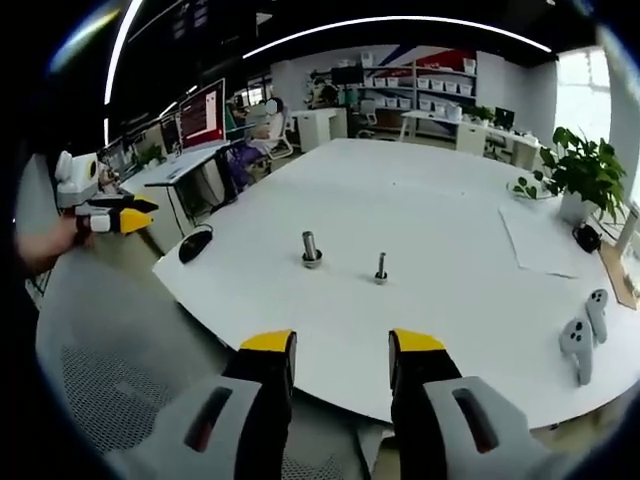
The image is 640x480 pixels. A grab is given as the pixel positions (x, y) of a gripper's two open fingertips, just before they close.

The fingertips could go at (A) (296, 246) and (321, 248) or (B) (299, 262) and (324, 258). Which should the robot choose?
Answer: A

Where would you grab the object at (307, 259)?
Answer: [[301, 252], [318, 240]]

